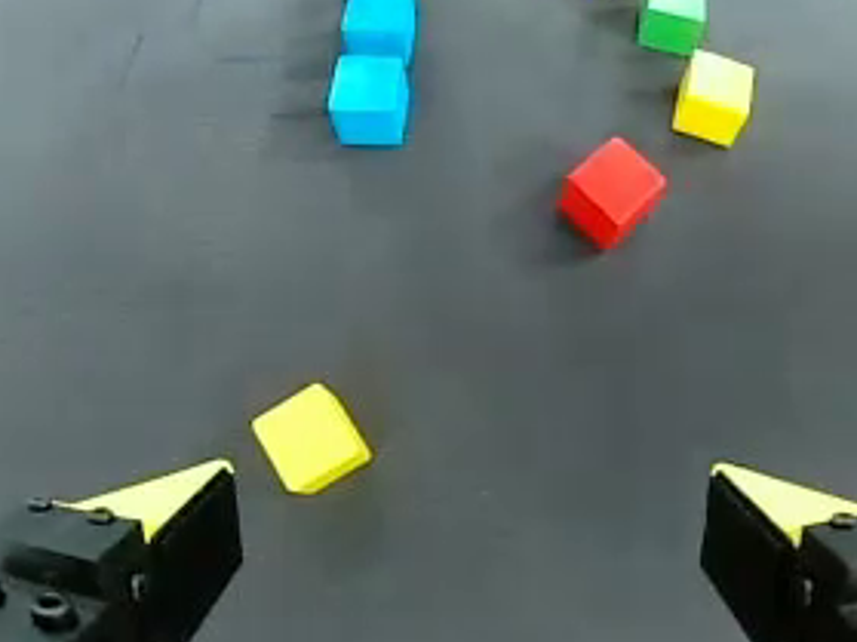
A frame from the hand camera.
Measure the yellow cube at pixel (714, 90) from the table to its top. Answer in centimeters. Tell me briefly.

The yellow cube at pixel (714, 90) stands 3.0 centimeters high.

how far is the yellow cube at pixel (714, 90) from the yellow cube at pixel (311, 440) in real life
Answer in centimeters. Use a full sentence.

Measured point to point, the yellow cube at pixel (311, 440) and the yellow cube at pixel (714, 90) are 22.6 centimeters apart.

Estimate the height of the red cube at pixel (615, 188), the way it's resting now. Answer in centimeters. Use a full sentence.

The red cube at pixel (615, 188) rises 2.8 centimeters from the table.

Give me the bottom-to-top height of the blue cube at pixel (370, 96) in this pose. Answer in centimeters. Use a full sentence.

As it sits, the blue cube at pixel (370, 96) is 2.7 centimeters tall.

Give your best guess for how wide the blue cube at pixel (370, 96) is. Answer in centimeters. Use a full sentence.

Edge to edge, the blue cube at pixel (370, 96) spans 3.6 centimeters.

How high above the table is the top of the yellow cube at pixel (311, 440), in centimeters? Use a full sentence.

The top of the yellow cube at pixel (311, 440) is 2.8 centimeters above the table.

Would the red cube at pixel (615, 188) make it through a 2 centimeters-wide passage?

no

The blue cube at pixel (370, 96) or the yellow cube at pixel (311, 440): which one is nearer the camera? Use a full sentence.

Between the blue cube at pixel (370, 96) and the yellow cube at pixel (311, 440), the one more in the foreground is the yellow cube.

